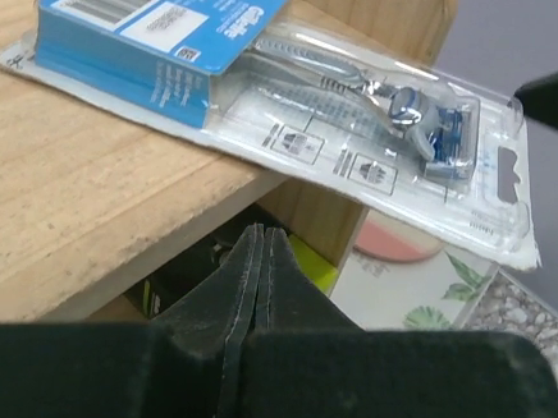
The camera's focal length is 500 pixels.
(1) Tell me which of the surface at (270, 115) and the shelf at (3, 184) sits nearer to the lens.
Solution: The shelf at (3, 184).
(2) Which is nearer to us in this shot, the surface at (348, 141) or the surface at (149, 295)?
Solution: The surface at (348, 141).
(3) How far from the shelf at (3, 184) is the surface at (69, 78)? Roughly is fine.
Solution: 52 mm.
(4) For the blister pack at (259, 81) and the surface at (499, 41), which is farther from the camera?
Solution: The surface at (499, 41).
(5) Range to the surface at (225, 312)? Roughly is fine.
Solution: 86 mm.
